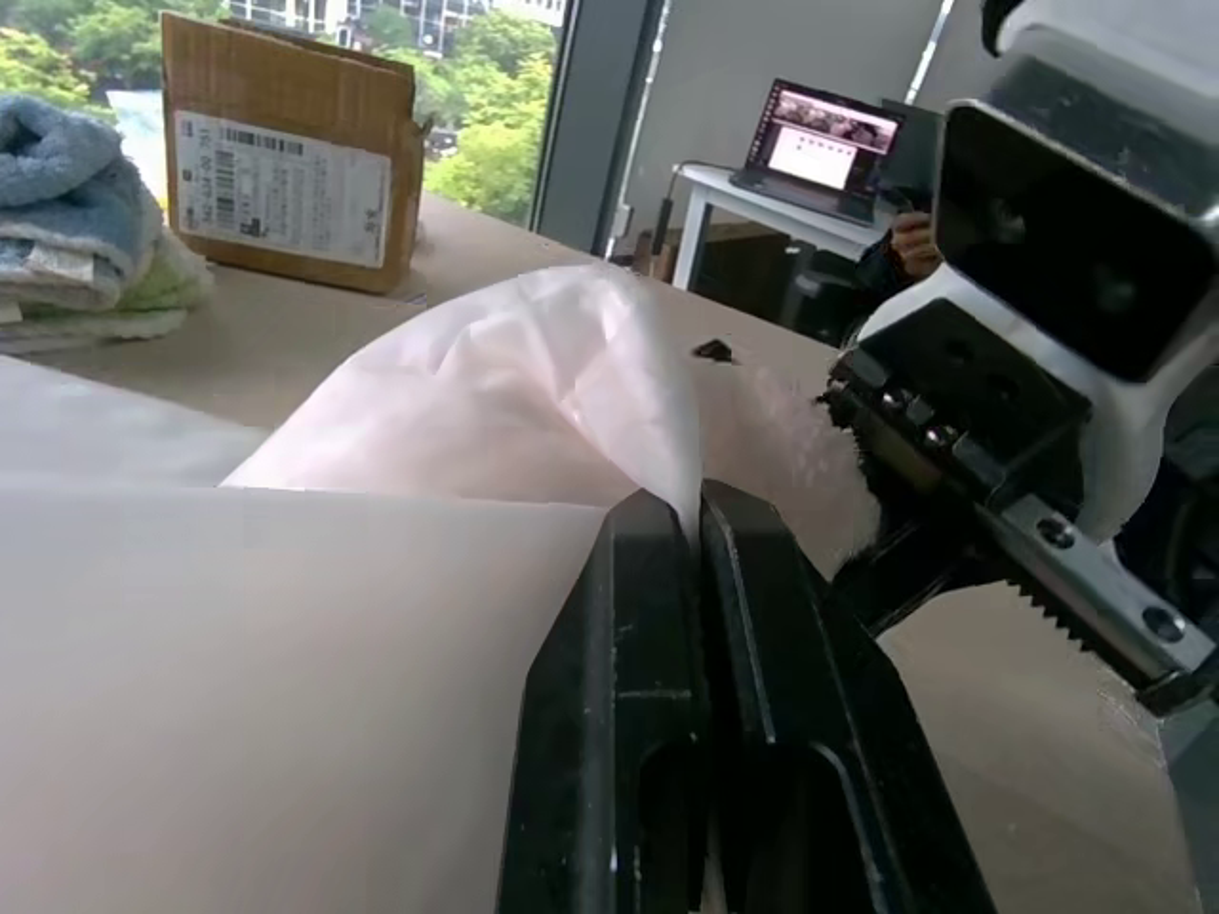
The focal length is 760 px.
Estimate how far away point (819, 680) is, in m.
0.06
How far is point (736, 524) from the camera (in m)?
0.08
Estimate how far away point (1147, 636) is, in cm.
11.9
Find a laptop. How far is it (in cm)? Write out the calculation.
Position in the image: (829, 143)
Endpoints: (755, 131), (879, 169)
Span in pixels = sqrt((879 - 755)^2 + (169 - 131)^2) = 130 px
Actual span: about 17.4 cm
Depth = focal length * actual span / span in pixels = 760 * 17.4 / 130 = 101.7 cm
